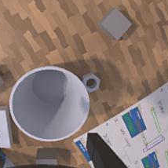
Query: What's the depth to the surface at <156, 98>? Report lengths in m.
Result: Along the camera's viewing axis, the surface at <156, 98> is 0.334 metres out.
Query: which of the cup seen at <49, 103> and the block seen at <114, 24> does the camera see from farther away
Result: Checking the cup seen at <49, 103> against the block seen at <114, 24>, the farther from the camera turns out to be the cup.
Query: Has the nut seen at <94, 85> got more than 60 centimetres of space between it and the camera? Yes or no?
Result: No
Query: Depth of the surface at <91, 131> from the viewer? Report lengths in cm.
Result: Along the camera's viewing axis, the surface at <91, 131> is 32.9 centimetres out.
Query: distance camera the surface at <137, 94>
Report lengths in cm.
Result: The surface at <137, 94> appears at a camera distance of 32.5 centimetres.
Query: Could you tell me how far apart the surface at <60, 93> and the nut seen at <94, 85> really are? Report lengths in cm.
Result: In the real scene, the surface at <60, 93> and the nut seen at <94, 85> are separated by 5.7 centimetres, point to point.
